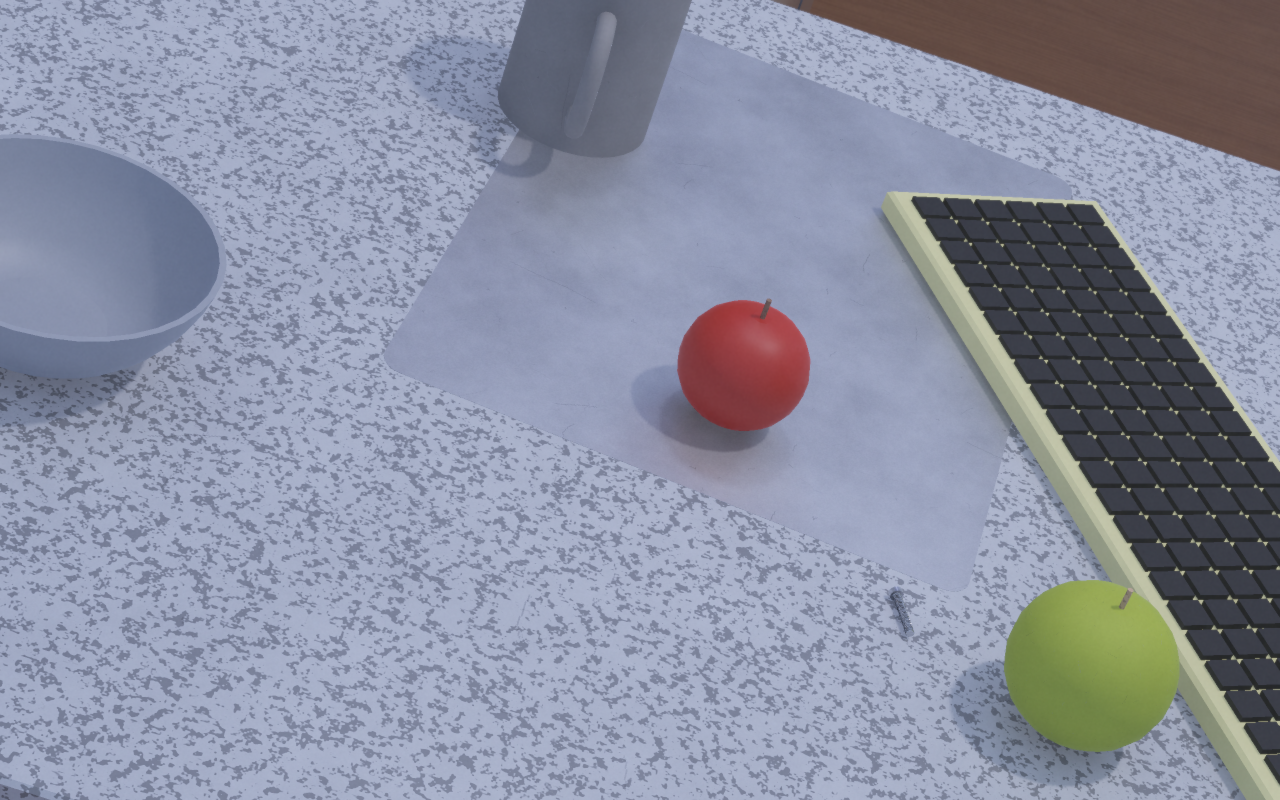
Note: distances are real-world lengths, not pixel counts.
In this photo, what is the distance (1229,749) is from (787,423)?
0.256 meters

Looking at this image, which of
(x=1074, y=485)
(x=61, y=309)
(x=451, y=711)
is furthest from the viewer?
(x=1074, y=485)

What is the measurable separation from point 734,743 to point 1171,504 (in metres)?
0.301

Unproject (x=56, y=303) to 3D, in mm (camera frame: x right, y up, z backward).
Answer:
(-254, 42, -1285)

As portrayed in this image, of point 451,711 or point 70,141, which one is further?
point 70,141

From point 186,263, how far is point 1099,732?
0.441 meters

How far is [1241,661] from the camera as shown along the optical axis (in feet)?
4.290

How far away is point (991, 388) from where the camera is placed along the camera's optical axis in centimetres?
144.9

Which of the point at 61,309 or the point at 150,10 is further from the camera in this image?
the point at 150,10

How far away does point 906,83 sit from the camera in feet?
5.466

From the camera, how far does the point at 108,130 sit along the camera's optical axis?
140.6 cm

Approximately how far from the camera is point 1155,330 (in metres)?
1.502

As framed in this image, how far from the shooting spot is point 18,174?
4.260 ft

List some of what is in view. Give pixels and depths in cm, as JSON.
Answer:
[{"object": "keyboard", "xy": [1125, 438], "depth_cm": 141.8}, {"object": "mug", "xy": [590, 71], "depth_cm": 143.9}]

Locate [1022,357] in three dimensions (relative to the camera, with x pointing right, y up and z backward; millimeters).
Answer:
(188, 21, -1450)

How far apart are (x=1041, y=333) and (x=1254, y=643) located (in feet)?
0.727

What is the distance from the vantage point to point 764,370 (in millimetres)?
1325

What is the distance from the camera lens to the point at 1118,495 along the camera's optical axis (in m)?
1.379
